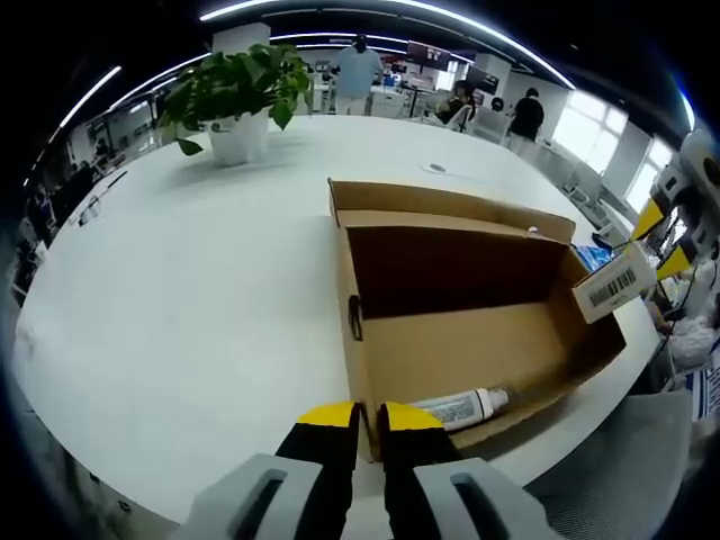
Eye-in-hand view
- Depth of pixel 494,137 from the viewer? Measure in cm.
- 230.1 cm, roughly.
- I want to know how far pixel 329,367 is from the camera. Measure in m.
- 0.196 m or so.
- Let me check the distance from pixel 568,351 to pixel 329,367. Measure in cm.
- roughly 30.0 cm
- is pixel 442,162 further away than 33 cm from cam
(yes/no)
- yes
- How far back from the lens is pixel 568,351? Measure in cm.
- Close to 22.7 cm.
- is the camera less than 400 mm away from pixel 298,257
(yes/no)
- yes
